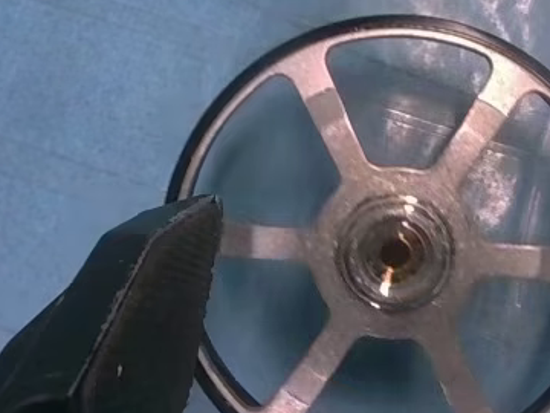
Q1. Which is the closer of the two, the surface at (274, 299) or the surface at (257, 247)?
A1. the surface at (257, 247)

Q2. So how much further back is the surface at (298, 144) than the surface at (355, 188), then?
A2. 35 millimetres

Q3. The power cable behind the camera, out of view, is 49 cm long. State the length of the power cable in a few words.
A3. 49 cm

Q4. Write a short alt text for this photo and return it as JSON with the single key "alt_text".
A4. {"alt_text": "A metal spoked wheel with a dark rim on a blue surface, with a black gripper finger at the lower left."}

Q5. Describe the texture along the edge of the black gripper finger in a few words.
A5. Fine ridges or serrations

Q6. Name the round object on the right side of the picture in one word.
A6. Wheel

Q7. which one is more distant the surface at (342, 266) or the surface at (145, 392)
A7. the surface at (342, 266)

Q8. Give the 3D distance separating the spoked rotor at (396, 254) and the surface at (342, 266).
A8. 9 millimetres

